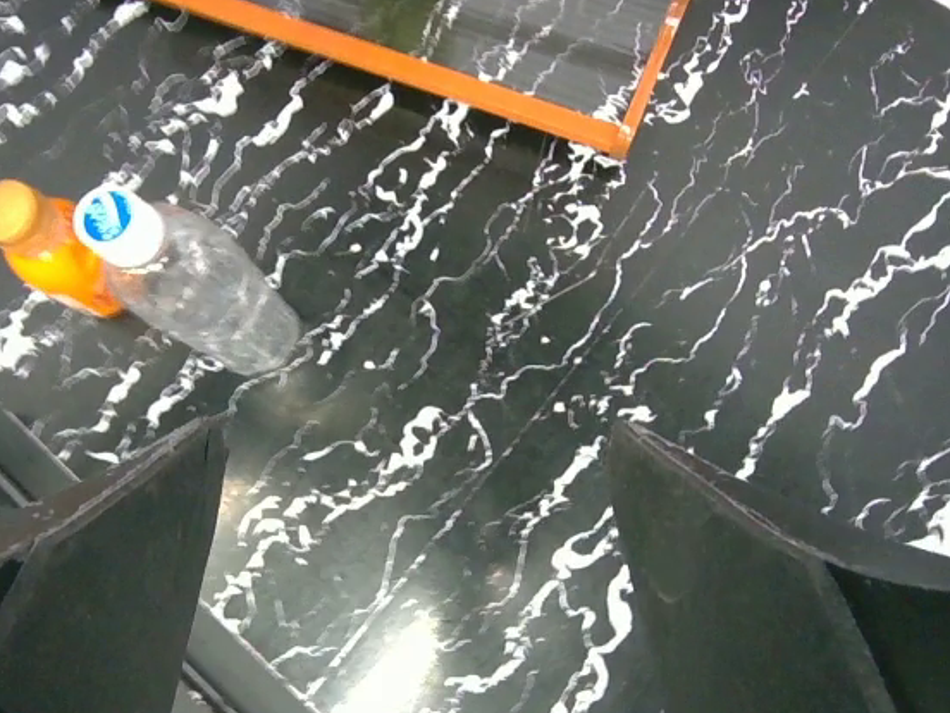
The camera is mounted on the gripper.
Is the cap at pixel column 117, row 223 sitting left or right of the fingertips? Left
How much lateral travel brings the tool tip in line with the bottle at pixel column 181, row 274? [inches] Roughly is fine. Left 4 in
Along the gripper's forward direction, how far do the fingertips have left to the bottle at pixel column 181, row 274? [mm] 162 mm
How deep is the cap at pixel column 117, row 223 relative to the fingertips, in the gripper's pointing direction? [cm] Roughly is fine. 15 cm
